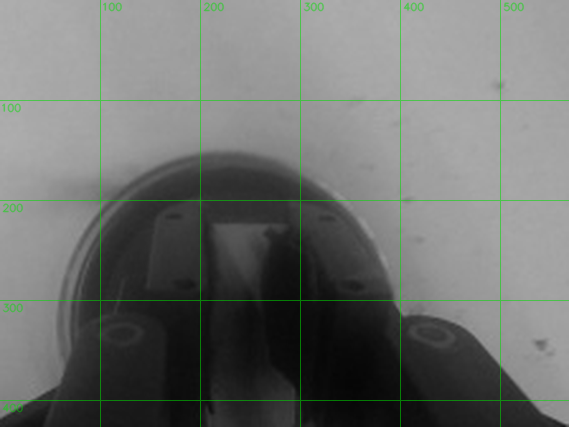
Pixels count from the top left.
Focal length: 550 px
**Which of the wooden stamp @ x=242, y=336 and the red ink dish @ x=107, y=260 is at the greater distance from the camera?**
the red ink dish

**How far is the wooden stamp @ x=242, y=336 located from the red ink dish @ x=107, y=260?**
4.0 cm

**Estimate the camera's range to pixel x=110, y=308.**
11.8 cm

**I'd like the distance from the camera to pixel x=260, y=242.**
10.2 cm

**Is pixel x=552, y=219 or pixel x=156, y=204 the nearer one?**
pixel x=156, y=204

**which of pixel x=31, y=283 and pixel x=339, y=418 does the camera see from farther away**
pixel x=31, y=283

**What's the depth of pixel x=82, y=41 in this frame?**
13.7 cm

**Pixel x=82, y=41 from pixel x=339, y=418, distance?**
11.0 cm

